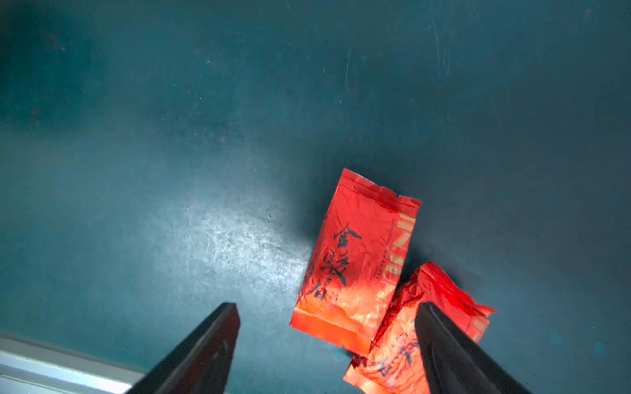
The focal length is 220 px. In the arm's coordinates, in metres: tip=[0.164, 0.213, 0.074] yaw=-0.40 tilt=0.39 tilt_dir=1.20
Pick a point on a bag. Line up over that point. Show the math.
Bag: at (356, 264)
Spot straight below the gripper: (321, 276)
Offset right in the image ≈ 0.021 m
Offset up in the image ≈ 0.007 m
Image right, in the arm's axes = (cos(yaw), sin(yaw)) = (cos(-0.40), sin(-0.40)) = (0.921, -0.389)
Image up, in the arm's axes = (-sin(yaw), cos(yaw)) = (0.389, 0.921)
Move = offset right * image right + offset up * image up = 0.021 * (0.921, -0.389) + 0.007 * (0.389, 0.921) = (0.022, -0.002) m
Target = tip + move = (0.164, 0.213) + (0.022, -0.002) = (0.186, 0.211) m
Length of the move = sqrt(0.022^2 + (-0.002)^2) = 0.022 m
Lined up to begin with (within 0.02 m)? 0.022 >= 0.02, so no
